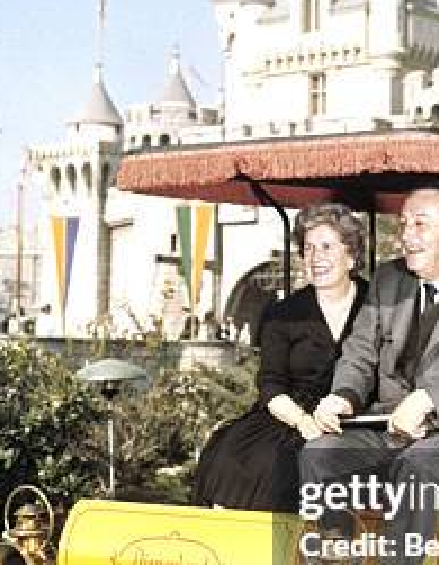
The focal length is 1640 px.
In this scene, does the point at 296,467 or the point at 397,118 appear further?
the point at 397,118

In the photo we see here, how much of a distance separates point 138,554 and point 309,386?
115 centimetres

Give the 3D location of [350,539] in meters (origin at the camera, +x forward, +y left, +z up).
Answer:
(4.73, -0.38, -0.74)

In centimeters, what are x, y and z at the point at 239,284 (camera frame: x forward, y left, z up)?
(5851, -73, -8)

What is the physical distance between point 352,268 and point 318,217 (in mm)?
281

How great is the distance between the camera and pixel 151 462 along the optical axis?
15745 millimetres

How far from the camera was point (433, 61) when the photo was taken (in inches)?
2576

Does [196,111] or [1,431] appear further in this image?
[196,111]

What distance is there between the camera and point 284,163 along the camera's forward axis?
18.2 ft

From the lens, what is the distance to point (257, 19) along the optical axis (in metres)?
69.7

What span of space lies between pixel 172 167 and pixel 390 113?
57257mm

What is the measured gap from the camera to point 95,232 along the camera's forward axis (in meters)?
67.9

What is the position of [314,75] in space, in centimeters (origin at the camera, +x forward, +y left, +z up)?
(6616, -382, 836)

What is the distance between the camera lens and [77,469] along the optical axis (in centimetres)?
1196

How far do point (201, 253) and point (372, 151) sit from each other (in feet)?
106

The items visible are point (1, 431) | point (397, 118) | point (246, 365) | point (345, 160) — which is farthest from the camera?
point (397, 118)

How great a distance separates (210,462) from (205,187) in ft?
4.06

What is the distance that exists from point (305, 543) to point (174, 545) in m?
0.41

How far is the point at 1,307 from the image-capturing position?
66781 millimetres

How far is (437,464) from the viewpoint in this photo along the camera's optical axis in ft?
16.2

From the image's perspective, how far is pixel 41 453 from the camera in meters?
11.5

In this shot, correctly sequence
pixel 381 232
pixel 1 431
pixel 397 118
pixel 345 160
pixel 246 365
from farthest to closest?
pixel 397 118
pixel 381 232
pixel 246 365
pixel 1 431
pixel 345 160

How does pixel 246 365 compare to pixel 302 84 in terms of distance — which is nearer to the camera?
pixel 246 365
